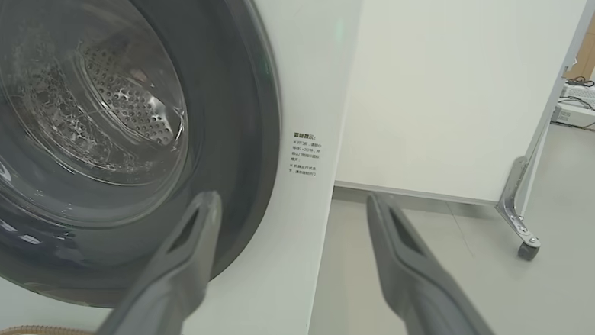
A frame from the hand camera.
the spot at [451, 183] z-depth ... 44.9 inches.
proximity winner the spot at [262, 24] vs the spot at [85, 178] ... The spot at [262, 24].
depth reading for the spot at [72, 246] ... 16.5 inches.
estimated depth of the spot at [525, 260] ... 40.6 inches.
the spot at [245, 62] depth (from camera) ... 12.2 inches.
